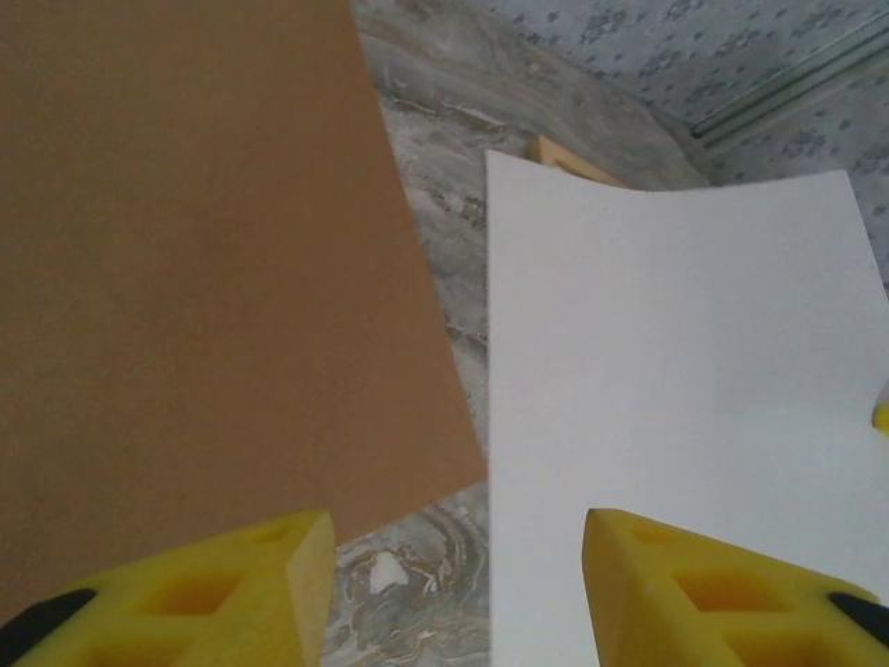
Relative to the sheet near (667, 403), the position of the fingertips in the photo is lower.
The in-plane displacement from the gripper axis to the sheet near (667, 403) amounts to 157 millimeters right and 151 millimeters down.
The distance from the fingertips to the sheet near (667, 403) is 354 millimeters.
